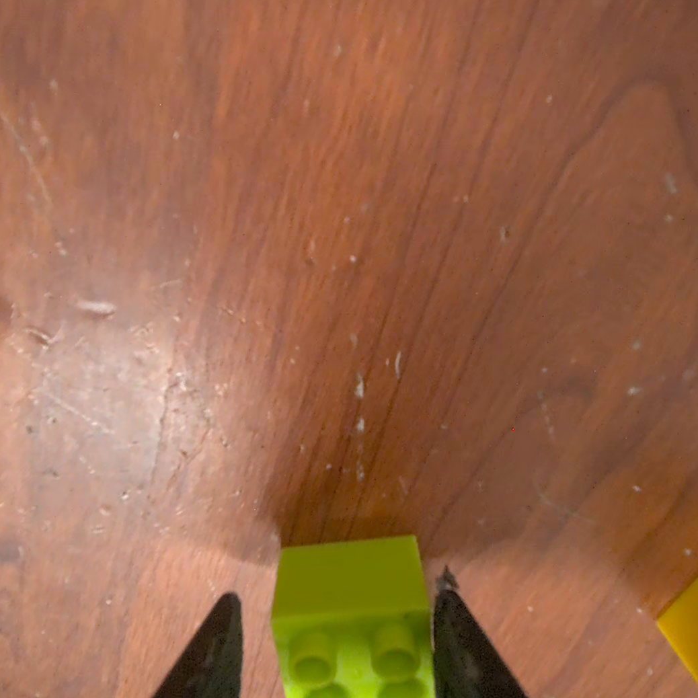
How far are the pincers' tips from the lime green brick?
0.8 centimetres
